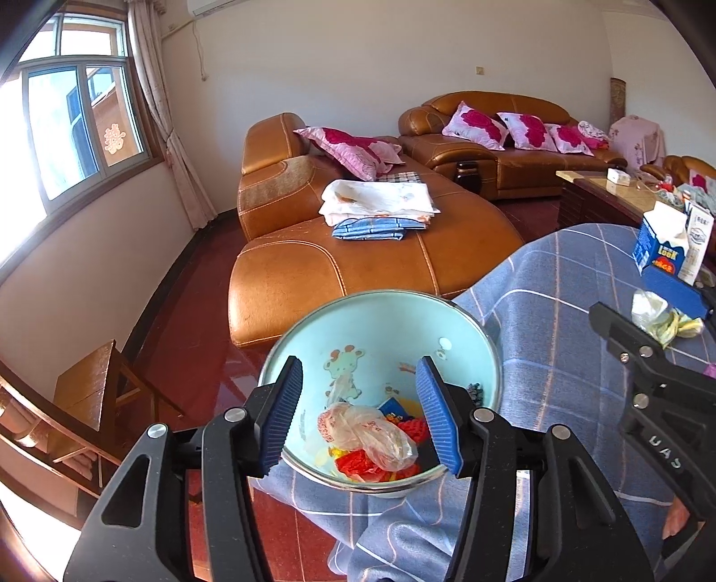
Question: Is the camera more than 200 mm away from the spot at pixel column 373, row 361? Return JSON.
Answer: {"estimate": true}

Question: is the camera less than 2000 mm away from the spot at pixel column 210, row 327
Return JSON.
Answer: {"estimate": true}

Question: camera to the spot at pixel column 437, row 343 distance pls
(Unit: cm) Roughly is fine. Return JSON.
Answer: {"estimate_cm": 32}

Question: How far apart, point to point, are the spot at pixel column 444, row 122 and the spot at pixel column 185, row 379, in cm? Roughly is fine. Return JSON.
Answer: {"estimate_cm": 240}

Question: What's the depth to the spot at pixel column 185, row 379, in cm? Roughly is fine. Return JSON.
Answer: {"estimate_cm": 102}

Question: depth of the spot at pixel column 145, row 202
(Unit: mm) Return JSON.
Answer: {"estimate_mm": 1424}

